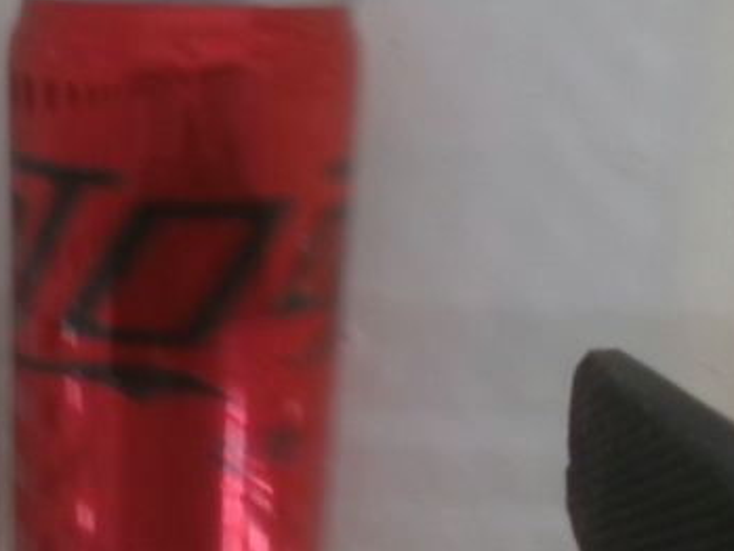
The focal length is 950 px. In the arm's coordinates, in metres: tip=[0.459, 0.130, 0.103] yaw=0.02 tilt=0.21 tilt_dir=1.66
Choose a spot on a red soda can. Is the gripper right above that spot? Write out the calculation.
Red soda can: at (184, 270)
Spot straight below the gripper: (286, 342)
Offset right in the image ≈ -0.016 m
Offset up in the image ≈ 0.014 m
Image right, in the arm's axes = (cos(yaw), sin(yaw)) = (cos(0.02), sin(0.02)) = (1.000, 0.020)
Image up, in the arm's axes = (-sin(yaw), cos(yaw)) = (-0.020, 1.000)
Move = offset right × image right + offset up × image up = -0.016 × (1.000, 0.020) + 0.014 × (-0.020, 1.000) = (-0.016, 0.014) m
Goal = tip + move = (0.459, 0.130) + (-0.016, 0.014) = (0.443, 0.144) m
Distance to move = √((-0.016)² + 0.014²) = 0.021 m
Lined up (within 0.02 m)? 0.021 ≥ 0.02, so no
